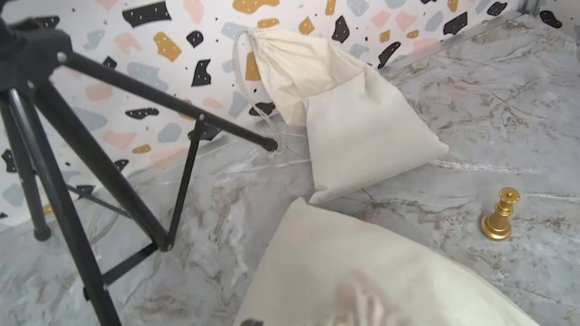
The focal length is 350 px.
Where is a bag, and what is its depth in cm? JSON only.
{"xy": [369, 137], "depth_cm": 41.5}
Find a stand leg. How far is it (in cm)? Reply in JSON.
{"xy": [23, 113], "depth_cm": 21.7}
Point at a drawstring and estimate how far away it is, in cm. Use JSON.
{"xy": [239, 79], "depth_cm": 51.7}
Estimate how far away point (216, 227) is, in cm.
44.6
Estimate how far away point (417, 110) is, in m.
0.537
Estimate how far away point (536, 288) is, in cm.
35.3
